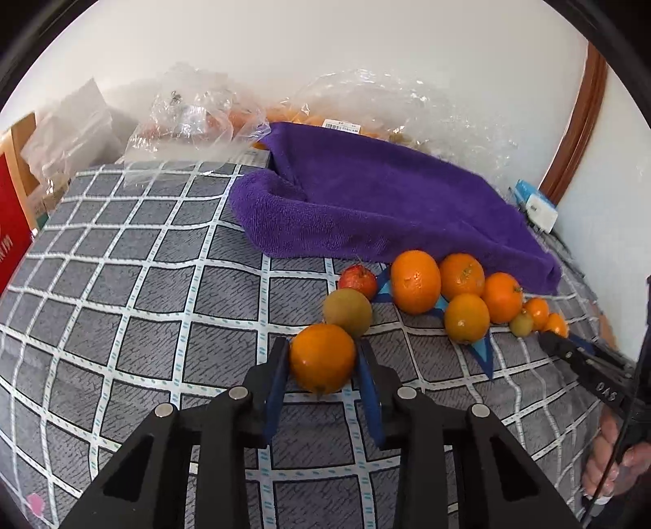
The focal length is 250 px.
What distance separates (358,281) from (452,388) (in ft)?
0.287

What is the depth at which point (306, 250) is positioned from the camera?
0.163m

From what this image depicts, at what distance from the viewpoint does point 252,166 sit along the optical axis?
0.769 ft

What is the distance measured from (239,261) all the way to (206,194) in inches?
3.59

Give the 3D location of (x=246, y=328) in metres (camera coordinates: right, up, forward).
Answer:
(-0.039, -0.024, 0.125)

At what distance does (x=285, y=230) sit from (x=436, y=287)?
0.099 meters

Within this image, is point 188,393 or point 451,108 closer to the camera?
point 188,393

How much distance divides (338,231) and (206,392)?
12.0 cm

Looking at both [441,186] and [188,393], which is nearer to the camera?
[188,393]

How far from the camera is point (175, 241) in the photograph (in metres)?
0.155

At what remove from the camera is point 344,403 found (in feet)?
0.361

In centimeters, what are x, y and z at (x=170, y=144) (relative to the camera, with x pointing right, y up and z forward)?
(-17.2, 15.7, 21.3)

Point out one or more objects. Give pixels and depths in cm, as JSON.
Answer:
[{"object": "orange", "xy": [322, 357], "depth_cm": 9.9}, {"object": "purple towel", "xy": [378, 204], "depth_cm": 23.0}, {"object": "checked cloth", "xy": [122, 293], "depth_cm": 11.9}, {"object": "small red fruit", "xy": [357, 281], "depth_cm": 14.4}, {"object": "green-brown fruit", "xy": [347, 312], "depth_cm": 12.6}]

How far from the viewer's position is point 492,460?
1.61 inches

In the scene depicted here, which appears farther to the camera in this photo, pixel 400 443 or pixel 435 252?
pixel 435 252

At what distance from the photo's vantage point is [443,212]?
0.842 feet

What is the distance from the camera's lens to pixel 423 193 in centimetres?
27.5

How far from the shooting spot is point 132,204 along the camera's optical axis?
170 millimetres
